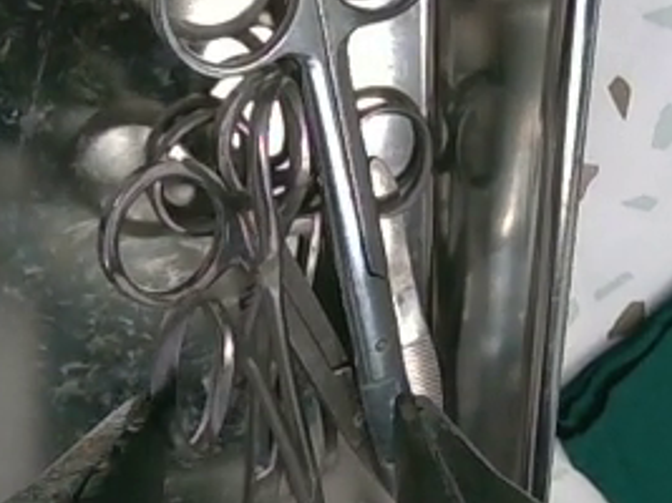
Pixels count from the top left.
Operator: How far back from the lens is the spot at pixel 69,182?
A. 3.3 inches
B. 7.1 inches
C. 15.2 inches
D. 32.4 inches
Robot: B
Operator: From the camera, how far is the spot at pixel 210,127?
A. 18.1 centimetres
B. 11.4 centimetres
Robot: A
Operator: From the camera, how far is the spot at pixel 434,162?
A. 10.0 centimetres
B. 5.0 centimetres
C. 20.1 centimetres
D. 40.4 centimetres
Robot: C
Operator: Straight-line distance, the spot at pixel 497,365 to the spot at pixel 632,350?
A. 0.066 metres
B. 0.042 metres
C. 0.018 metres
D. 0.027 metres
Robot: A
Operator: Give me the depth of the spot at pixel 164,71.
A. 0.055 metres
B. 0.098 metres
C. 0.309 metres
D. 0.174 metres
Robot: D
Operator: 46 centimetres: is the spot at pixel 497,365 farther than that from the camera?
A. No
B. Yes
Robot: A
